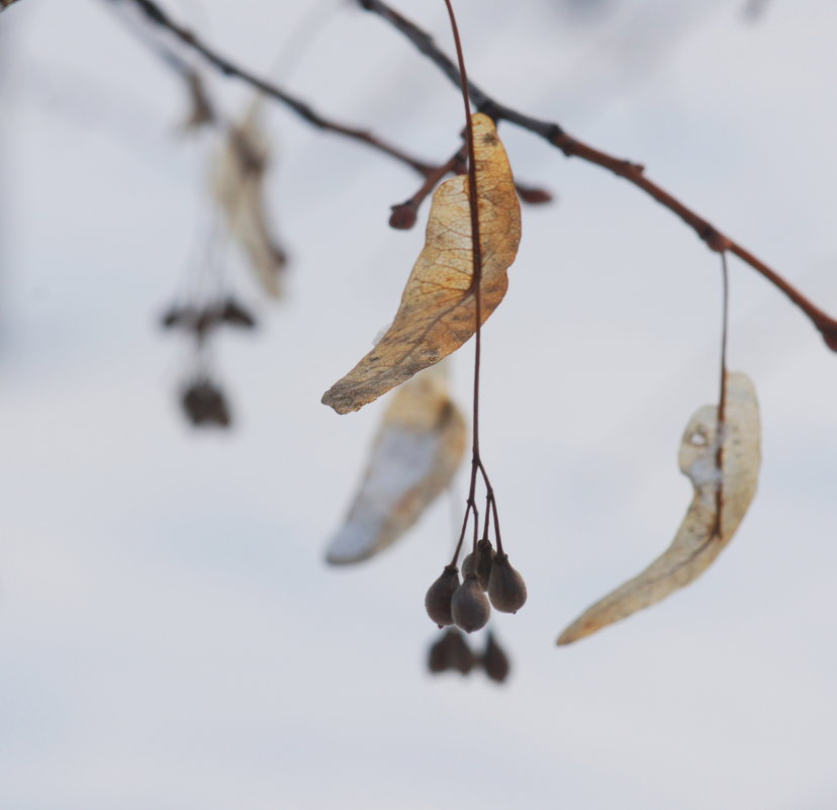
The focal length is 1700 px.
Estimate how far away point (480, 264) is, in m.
0.254
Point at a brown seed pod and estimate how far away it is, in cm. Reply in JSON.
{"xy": [505, 586], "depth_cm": 25.6}
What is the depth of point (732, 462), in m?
0.296
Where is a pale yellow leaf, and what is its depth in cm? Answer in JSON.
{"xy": [444, 277], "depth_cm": 25.5}
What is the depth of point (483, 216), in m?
0.254
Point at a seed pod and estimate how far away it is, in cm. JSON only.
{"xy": [442, 596], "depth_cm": 25.9}
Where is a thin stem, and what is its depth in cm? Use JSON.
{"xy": [721, 398], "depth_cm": 30.0}
